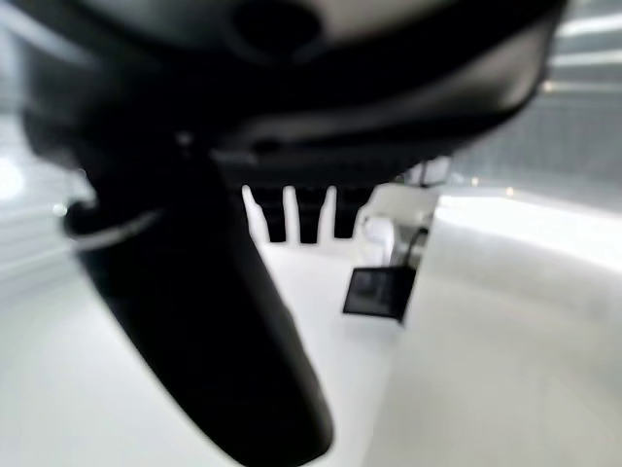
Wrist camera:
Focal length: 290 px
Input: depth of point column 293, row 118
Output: 5.3 cm.
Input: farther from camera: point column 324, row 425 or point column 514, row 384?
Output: Point column 514, row 384.
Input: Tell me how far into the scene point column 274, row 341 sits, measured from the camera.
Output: 7.0 cm.
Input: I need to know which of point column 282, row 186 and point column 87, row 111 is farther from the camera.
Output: Point column 282, row 186.
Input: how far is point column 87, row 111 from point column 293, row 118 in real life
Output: 3.6 cm.
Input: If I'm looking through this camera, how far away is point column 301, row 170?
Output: 7.2 cm.
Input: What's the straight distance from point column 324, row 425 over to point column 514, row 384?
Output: 36.3 cm.
